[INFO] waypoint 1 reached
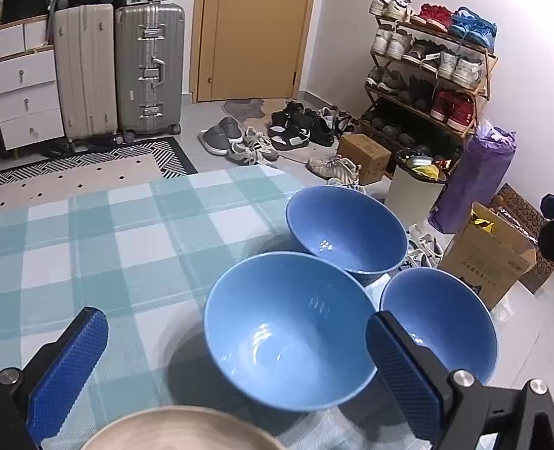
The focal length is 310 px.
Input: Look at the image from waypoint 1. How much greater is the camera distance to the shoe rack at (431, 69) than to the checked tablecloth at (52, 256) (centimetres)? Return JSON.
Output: {"result_cm": 103.7}
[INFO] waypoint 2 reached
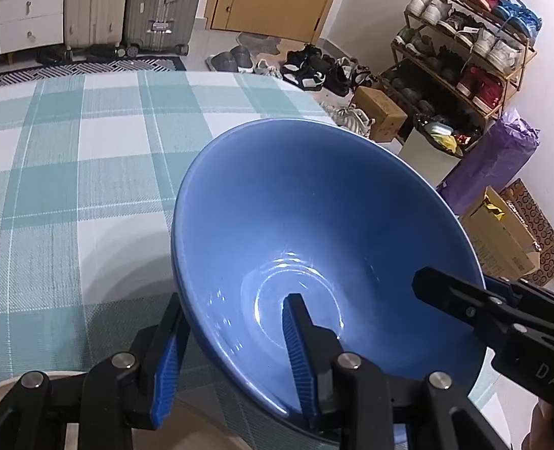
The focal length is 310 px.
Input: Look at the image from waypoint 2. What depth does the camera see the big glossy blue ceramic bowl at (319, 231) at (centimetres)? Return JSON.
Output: {"result_cm": 21.6}
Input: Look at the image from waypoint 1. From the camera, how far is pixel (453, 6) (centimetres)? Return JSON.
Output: {"result_cm": 144.0}
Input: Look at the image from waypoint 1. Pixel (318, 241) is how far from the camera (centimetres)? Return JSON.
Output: {"result_cm": 54.6}
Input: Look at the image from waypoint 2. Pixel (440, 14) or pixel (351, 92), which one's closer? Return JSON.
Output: {"result": "pixel (440, 14)"}
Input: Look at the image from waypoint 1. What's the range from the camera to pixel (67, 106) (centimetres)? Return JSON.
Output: {"result_cm": 143.5}
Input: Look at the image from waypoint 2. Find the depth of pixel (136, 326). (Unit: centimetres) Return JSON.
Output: {"result_cm": 22.3}
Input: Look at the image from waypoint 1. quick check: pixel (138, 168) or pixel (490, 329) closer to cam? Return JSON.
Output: {"result": "pixel (490, 329)"}
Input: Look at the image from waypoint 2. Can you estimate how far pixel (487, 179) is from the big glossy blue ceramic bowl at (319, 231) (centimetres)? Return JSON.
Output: {"result_cm": 165.8}
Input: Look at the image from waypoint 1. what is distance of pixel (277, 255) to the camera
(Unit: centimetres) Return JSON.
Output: {"result_cm": 40.0}
